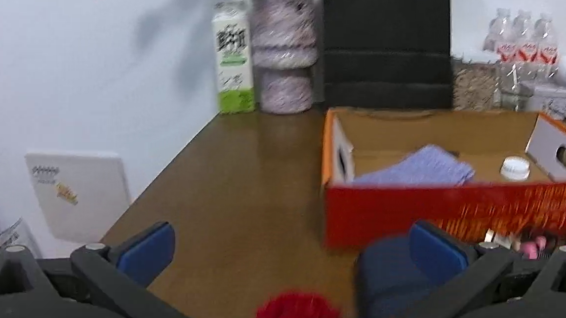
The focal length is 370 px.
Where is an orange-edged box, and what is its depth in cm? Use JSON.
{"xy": [362, 142], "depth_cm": 52.7}
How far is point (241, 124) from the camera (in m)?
0.711
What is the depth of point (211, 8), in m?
0.827
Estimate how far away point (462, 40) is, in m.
0.778
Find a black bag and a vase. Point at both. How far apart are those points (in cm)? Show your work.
Black bag: pixel (387, 37), depth: about 69.4 cm
Vase: pixel (283, 19), depth: about 69.4 cm
Offset across the image: about 20.7 cm
Depth offset = 69.4 - 69.4 = 0.0 cm
Straight-line distance = sqrt(offset across the image^2 + depth offset^2) = sqrt(20.7^2 + 0.0^2) = 20.7 cm
